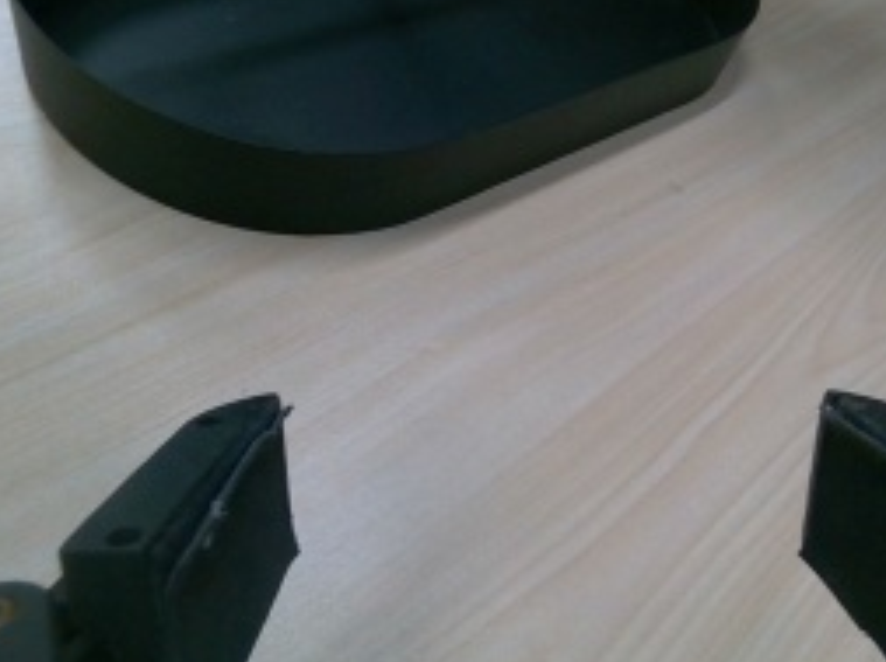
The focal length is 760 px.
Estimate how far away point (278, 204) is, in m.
0.201
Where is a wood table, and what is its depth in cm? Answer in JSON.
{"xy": [576, 376], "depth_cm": 21.2}
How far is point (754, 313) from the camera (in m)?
0.248
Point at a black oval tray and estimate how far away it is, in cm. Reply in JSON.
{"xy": [313, 173], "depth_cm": 19.4}
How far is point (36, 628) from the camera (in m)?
0.064
